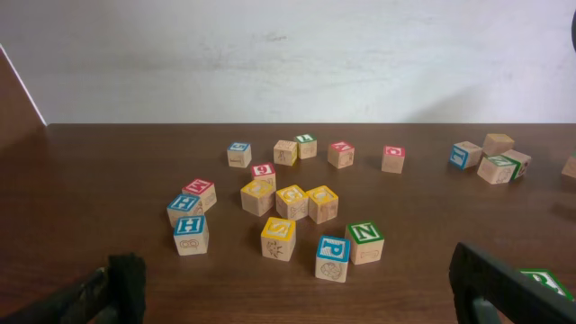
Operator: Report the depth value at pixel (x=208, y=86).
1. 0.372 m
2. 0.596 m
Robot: 2
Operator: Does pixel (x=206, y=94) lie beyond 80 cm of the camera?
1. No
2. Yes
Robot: 1
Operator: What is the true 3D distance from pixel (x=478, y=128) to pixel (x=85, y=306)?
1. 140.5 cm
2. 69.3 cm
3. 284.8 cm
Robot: 2
